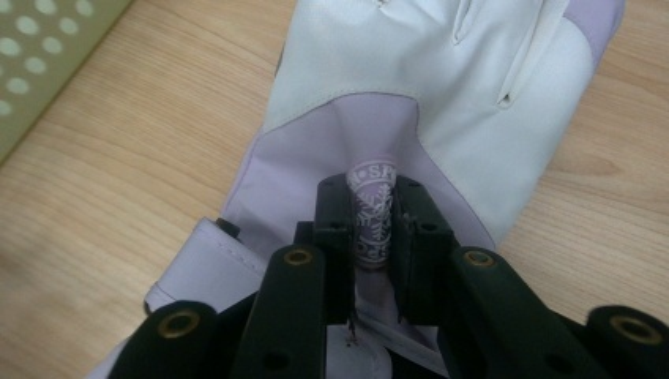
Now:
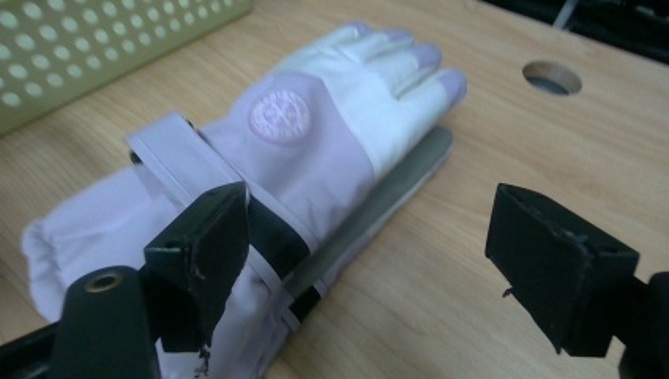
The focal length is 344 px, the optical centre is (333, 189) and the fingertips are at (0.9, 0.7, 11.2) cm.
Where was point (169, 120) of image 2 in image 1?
[200, 238]
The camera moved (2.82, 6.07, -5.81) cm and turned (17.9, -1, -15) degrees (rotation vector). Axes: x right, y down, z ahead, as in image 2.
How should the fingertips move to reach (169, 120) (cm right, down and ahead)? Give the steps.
In image 1: (200, 238)
Lens distortion: small
Corrected for the turn = (200, 238) rotated by (-17.9, 1, 15) degrees = (173, 314)
Parallax in y = 314 - 120 = 194 px
Pixels from centre = 314 - 189 = 125 px
Depth = (focal length * move down - pixels from centre * move ahead) / parallax = (344 * 6.07 - 125 * (-5.81)) / 194 = (2088.08 - (-726.25)) / 194 = 2814.33 / 194 = 14.5 cm
Right of the camera = (x - centre x) * depth / focal length = (169 - 333) * 14.5 / 344 = -6.9 cm
Down from the camera = (y - centre y) * depth / focal length = (120 - 189) * 14.5 / 344 = -2.9 cm
From the fingertips = (right, down, depth) - fingertips = (-6.9, -2.9, 14.5) - (0.9, 0.7, 11.2) = (-7.8, -3.6, 3.3) cm
Is that point where the fingertips would close? no
